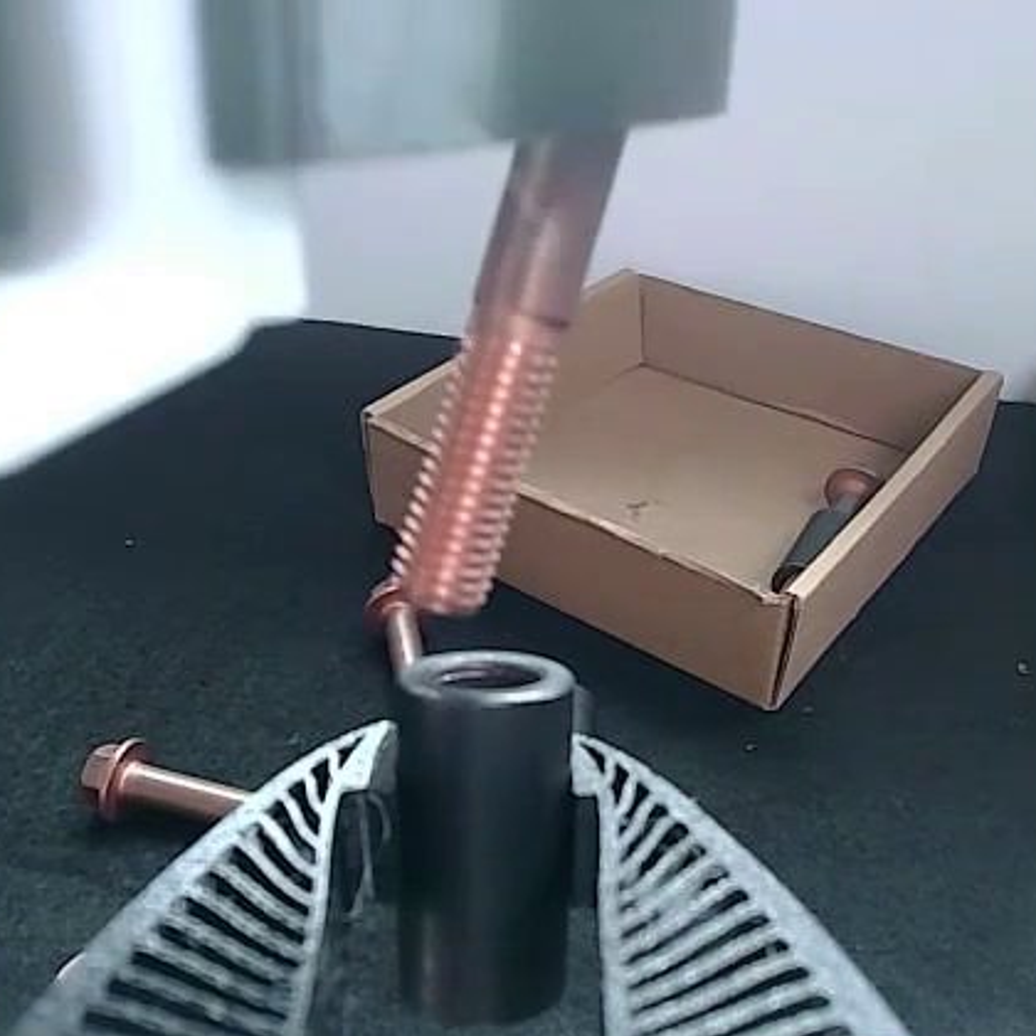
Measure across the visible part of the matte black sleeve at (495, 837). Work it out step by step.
Physical size ≈ 2.0 cm
Opposite edges: (395, 835), (573, 839)
Size in pixels = sqrt((573 - 395)^2 + (839 - 835)^2) = 178 px
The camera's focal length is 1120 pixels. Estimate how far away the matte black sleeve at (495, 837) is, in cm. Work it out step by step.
Depth = focal length * physical size / size in pixels = 1120 * 2.0 / 178 = 12.6 cm
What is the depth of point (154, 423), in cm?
43.8
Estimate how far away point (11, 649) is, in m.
0.333
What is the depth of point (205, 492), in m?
0.398
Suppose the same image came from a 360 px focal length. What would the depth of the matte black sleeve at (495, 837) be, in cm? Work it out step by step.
Depth = focal length * physical size / size in pixels = 360 * 2.0 / 178 = 4.0 cm
